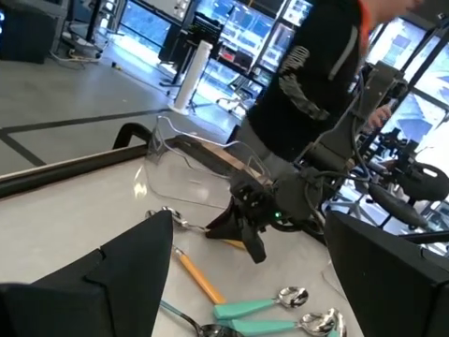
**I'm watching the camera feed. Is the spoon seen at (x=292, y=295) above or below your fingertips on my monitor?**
below

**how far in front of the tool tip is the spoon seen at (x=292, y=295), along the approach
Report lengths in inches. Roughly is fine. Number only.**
12

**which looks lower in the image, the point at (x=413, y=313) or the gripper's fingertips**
the point at (x=413, y=313)

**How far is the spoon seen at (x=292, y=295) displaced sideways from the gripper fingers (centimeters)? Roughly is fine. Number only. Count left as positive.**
-10

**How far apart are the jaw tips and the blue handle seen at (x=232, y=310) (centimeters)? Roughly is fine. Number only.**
35

